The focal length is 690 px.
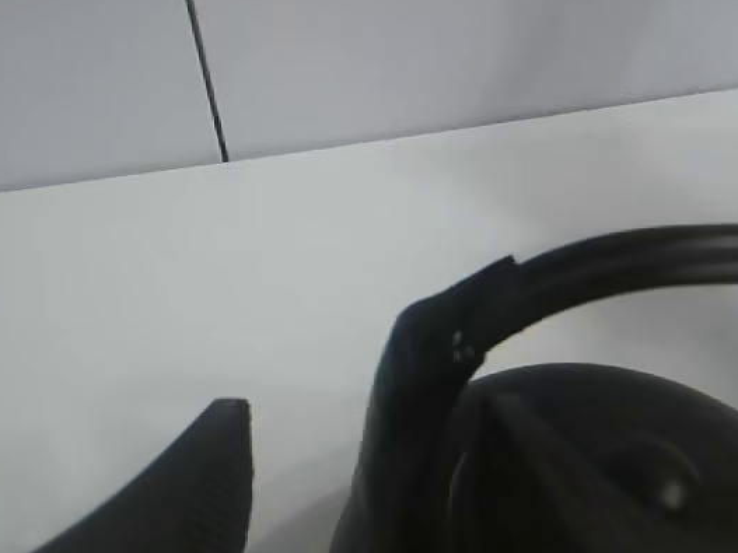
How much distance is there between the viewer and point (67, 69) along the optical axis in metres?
0.40

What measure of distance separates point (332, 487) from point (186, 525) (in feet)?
0.61

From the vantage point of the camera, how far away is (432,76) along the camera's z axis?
0.45 meters

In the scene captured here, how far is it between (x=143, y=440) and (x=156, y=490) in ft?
0.68

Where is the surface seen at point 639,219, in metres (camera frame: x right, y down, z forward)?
(0.144, -0.031, 0.372)

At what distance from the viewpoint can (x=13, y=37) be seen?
0.38 meters

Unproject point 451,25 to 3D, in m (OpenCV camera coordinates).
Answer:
(0.051, -0.155, 0.427)

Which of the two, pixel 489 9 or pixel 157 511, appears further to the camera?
pixel 489 9

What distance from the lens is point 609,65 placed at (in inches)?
18.56

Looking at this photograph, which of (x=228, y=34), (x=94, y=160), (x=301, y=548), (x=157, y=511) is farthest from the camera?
(x=94, y=160)

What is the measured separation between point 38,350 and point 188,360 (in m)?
0.07

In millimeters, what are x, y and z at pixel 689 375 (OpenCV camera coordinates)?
(131, 41, 288)

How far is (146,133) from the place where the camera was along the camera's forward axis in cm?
43.6

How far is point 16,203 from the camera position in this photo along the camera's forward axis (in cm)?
41.7

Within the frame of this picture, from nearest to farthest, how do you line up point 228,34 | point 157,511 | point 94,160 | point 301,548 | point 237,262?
point 157,511 → point 301,548 → point 237,262 → point 228,34 → point 94,160

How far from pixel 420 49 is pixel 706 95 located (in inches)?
8.00

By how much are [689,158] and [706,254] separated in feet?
1.19

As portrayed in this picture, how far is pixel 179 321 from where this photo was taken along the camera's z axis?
33.0cm

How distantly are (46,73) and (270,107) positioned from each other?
0.13 m

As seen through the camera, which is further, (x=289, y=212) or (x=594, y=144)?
(x=594, y=144)

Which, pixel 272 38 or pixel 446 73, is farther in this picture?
pixel 446 73

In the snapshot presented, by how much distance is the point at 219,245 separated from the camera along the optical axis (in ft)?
1.23

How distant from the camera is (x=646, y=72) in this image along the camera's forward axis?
0.48 m
